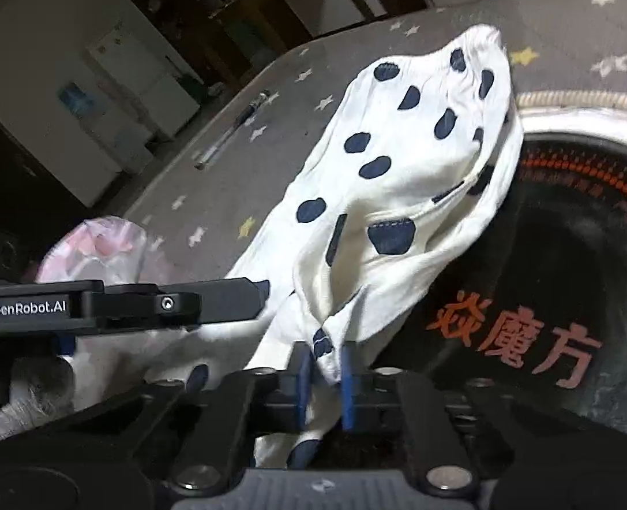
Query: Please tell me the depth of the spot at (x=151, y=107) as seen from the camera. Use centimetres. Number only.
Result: 405.9
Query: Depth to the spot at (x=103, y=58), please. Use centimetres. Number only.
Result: 366.4
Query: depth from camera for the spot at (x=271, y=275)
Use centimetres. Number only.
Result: 25.1
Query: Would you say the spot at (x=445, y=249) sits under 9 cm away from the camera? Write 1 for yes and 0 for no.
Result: 0
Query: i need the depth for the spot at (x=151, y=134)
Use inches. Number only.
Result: 172.3
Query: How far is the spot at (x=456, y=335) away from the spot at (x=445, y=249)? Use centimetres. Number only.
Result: 3.7
